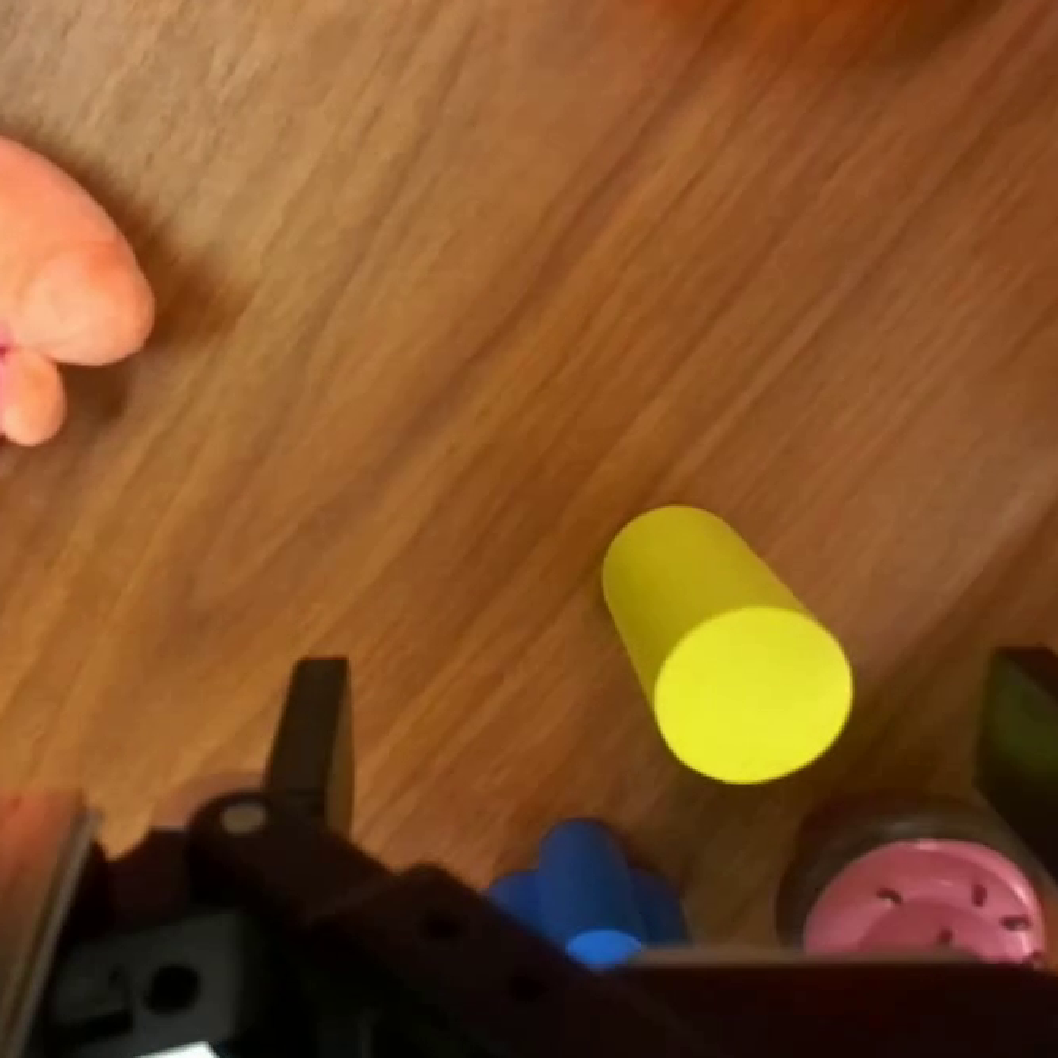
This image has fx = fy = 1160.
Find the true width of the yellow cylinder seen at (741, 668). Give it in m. around 0.027m
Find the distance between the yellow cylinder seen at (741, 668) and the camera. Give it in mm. around 174mm
